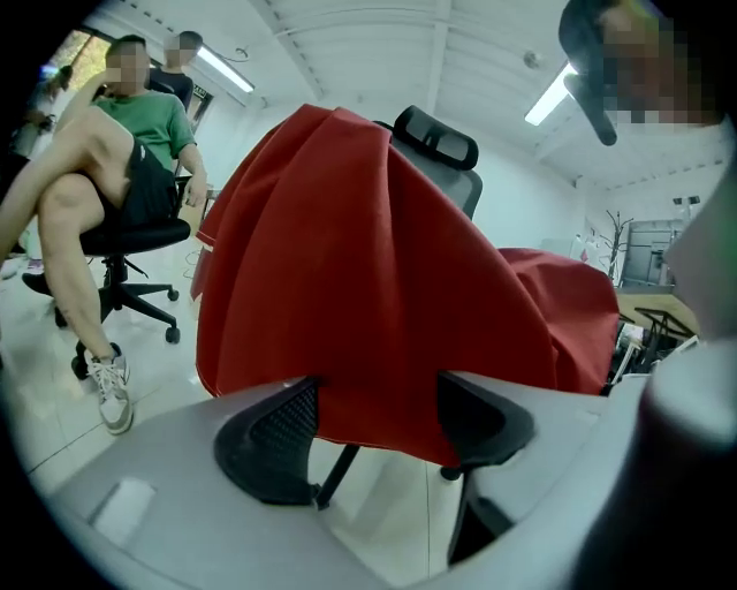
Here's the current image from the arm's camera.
how far is it the spot at (504, 195) to the black office chair seen at (437, 138)
(Unit: feet) Number only.
5.7
Out of the spot at (442, 156) and the spot at (488, 193), which is closer in?
spot at (442, 156)
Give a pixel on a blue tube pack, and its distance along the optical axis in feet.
no blue tube pack in this image
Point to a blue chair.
blue chair not found
